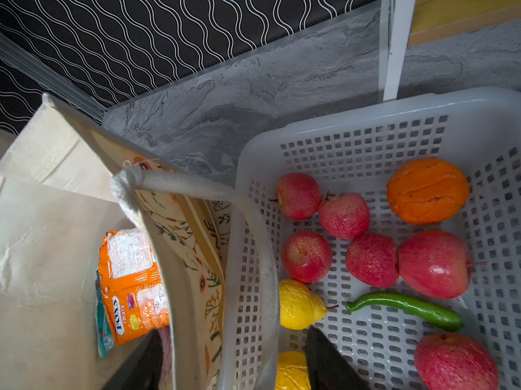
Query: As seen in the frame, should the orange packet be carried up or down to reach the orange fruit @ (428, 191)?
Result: up
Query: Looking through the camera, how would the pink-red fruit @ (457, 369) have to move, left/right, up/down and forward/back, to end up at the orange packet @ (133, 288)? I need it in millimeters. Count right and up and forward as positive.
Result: [-305, +34, +91]
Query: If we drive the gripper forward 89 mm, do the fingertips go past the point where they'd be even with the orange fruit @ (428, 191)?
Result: Nope
